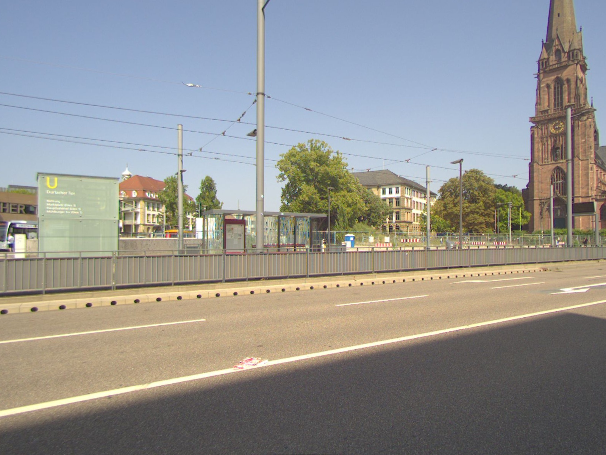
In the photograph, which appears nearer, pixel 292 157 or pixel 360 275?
pixel 360 275

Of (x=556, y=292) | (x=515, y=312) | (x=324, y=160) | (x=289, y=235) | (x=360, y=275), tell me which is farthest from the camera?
(x=324, y=160)

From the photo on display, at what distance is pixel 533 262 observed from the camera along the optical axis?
772 inches

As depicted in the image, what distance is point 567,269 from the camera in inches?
698

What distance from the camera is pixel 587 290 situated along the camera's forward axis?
32.8 ft

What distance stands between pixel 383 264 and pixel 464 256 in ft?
16.2

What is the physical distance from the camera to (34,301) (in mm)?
8076

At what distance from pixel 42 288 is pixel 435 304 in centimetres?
903

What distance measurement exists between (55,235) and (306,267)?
13.2 meters

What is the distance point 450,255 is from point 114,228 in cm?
1634

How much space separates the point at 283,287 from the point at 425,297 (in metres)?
4.21

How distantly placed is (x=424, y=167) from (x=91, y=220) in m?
24.4

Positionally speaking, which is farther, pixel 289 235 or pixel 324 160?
pixel 324 160

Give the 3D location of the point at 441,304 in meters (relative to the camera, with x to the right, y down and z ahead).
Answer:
(2.97, 1.59, 7.97)

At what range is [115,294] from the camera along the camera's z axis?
9.05 m

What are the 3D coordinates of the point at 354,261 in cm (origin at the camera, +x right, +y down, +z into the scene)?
(184, 117, 1335)

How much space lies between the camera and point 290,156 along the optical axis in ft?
244

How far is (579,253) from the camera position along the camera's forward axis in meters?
22.4

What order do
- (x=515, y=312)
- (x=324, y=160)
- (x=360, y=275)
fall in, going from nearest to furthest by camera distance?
(x=515, y=312) → (x=360, y=275) → (x=324, y=160)

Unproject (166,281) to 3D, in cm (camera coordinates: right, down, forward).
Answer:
(-371, 141, 1021)

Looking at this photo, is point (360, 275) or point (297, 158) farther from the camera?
point (297, 158)

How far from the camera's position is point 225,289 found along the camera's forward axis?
1025cm

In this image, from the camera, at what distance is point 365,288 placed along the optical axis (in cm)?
1081
